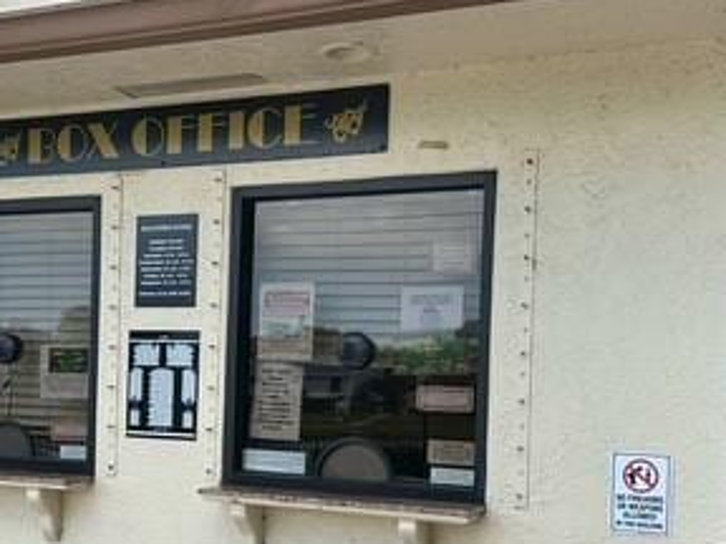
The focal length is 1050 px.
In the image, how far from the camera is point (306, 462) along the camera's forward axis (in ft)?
12.9

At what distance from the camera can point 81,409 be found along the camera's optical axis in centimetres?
430

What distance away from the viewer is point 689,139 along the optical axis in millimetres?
3555

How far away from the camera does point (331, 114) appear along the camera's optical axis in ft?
13.0

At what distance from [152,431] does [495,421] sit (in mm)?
1348

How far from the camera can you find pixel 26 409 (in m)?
4.43

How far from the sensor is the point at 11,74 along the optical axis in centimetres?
390

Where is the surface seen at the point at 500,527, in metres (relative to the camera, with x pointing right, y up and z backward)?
(0.47, -0.88, -3.60)

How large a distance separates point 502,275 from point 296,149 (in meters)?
0.91

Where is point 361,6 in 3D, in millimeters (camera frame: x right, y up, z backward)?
(-12, 767, -3198)

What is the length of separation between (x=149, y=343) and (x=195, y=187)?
0.64m

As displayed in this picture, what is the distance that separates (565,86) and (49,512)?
2.54 m

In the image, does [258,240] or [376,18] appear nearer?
[376,18]

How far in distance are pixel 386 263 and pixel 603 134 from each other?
870 millimetres

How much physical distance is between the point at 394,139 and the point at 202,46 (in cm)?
76

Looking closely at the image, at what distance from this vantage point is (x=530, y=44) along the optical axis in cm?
360

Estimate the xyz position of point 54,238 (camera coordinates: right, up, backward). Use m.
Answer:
(-1.32, 0.15, -4.45)

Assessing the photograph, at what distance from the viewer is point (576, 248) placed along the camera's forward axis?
3.64 metres

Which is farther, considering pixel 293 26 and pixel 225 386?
pixel 225 386

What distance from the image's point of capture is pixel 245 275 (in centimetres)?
406

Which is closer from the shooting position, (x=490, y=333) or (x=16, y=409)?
(x=490, y=333)
